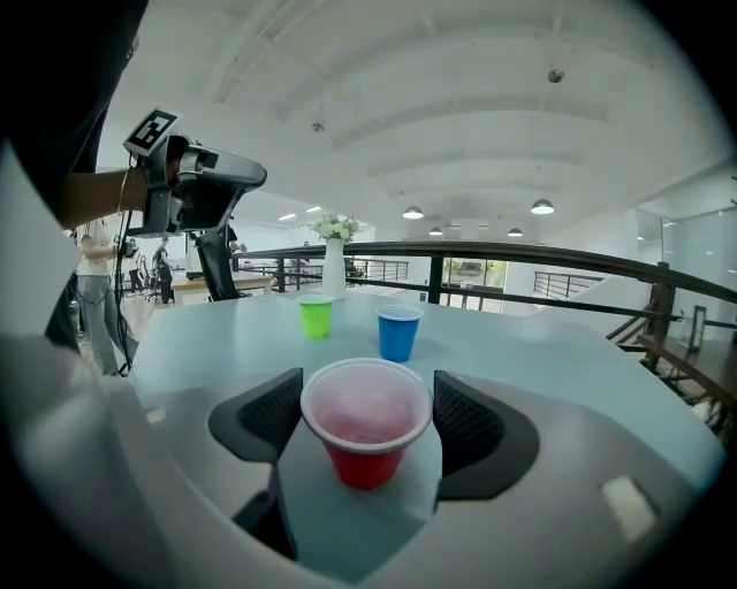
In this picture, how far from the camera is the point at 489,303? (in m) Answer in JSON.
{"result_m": 6.09}

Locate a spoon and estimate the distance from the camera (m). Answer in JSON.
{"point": null, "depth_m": null}

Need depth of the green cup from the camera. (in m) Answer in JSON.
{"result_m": 0.32}

